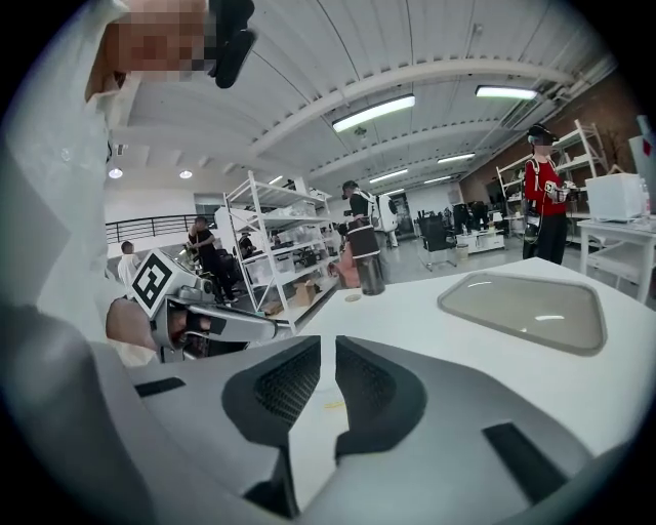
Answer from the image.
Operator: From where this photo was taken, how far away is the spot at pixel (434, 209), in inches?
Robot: approx. 180.8 inches
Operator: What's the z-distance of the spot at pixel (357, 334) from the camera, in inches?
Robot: approx. 12.6 inches
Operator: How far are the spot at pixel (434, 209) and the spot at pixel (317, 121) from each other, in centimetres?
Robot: approx. 466.7 centimetres
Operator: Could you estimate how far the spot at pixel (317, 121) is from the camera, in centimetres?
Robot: approx. 202.0 centimetres
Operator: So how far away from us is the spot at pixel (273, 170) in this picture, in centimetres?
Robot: approx. 277.4 centimetres
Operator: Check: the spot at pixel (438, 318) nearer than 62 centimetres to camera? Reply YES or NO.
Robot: YES
